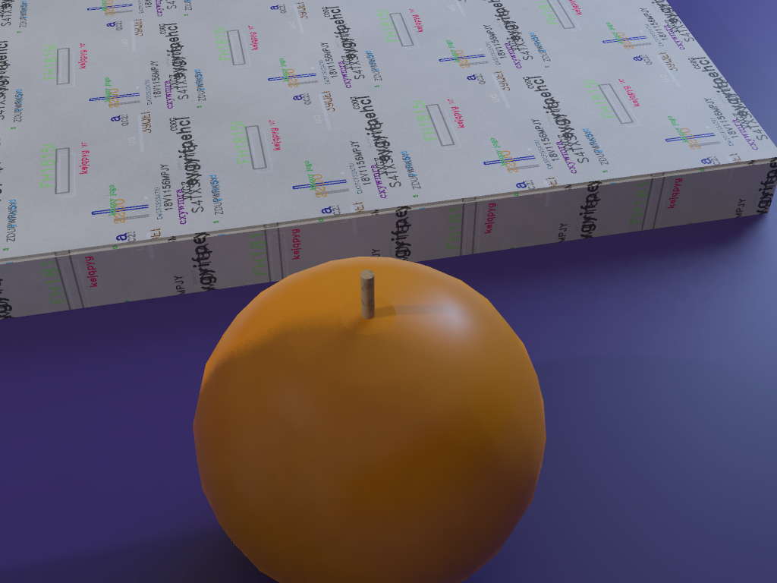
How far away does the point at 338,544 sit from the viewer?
0.655 feet

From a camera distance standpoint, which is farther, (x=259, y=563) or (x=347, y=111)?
(x=347, y=111)

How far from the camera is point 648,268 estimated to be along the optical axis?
1.028 feet

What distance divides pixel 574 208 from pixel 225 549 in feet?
0.445

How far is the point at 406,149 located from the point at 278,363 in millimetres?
129

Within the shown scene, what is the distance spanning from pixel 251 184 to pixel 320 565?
0.133 m

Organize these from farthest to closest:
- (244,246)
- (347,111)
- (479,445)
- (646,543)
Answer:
(347,111) → (244,246) → (646,543) → (479,445)

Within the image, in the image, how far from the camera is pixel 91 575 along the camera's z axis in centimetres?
24.3

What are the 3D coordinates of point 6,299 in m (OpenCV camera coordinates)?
(-0.100, 0.002, 0.295)

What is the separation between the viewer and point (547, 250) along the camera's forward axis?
318 millimetres

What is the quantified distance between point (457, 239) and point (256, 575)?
113 millimetres

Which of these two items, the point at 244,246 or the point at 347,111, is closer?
the point at 244,246

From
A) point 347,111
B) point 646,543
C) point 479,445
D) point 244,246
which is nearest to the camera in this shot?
point 479,445

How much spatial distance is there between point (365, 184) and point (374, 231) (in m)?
0.014

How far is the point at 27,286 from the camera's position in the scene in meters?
0.293

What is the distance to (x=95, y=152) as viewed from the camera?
1.045ft

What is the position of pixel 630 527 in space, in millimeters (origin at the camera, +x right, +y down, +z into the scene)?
(54, 53, 252)

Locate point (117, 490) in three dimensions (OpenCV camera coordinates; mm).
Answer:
(-62, 46, 259)

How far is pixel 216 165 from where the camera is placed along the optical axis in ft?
1.030

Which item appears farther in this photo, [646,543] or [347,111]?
[347,111]

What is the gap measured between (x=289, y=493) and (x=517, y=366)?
5.0 cm

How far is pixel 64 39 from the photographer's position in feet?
1.186

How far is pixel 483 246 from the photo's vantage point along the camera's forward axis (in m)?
0.316
